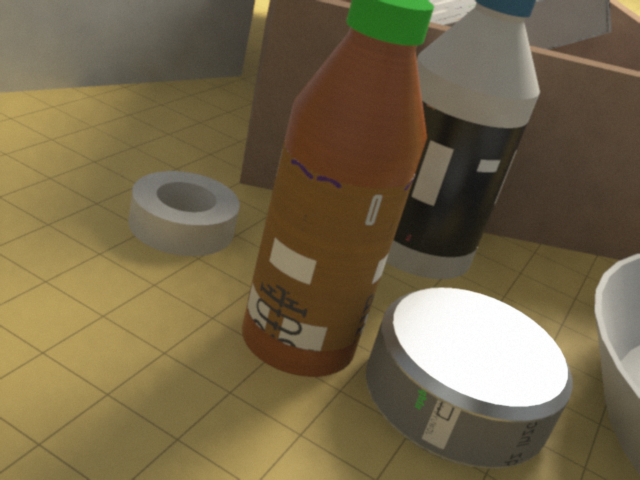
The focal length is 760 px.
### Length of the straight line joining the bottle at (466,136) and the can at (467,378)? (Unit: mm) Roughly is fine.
138 mm

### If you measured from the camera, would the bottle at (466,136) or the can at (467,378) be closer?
the can

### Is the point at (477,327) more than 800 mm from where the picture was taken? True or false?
false

